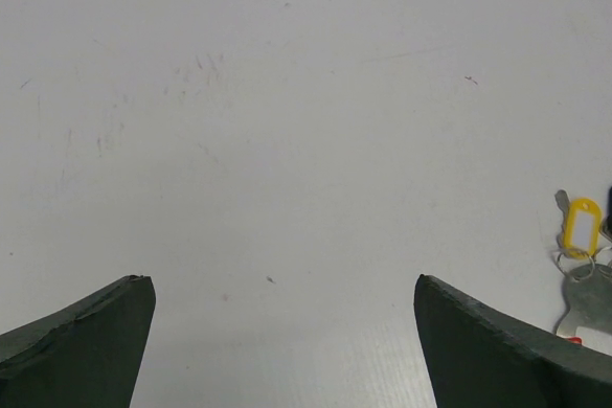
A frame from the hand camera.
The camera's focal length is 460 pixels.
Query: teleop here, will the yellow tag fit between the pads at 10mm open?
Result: no
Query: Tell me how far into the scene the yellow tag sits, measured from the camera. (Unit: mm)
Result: 318mm
